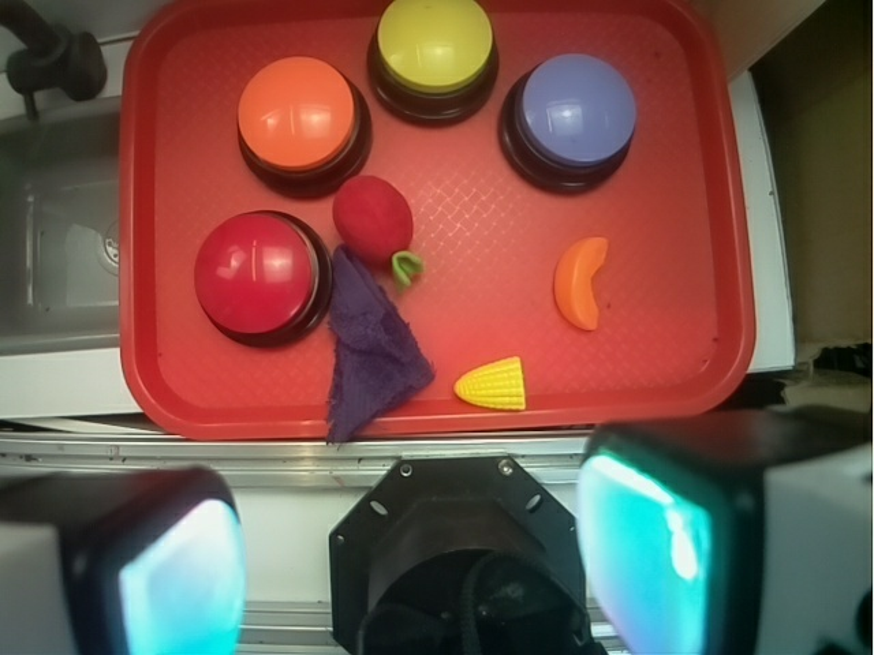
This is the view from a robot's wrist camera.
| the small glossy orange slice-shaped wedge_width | 2.5 centimeters |
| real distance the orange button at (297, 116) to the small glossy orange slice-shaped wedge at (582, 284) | 20.2 centimeters |
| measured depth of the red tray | 30.0 centimeters |
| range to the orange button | 26.3 centimeters |
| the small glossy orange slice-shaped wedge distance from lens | 28.3 centimeters |
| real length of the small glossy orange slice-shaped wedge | 5.5 centimeters |
